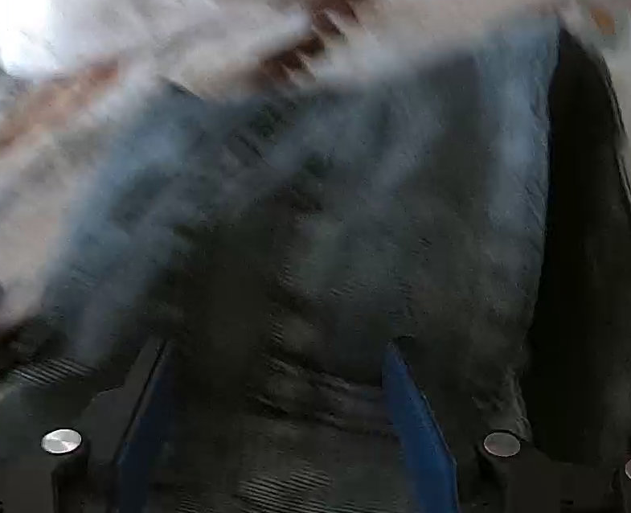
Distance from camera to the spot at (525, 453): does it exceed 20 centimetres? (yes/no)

No

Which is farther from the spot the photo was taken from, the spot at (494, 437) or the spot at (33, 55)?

The spot at (33, 55)

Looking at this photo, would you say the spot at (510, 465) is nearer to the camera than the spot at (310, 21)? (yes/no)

Yes

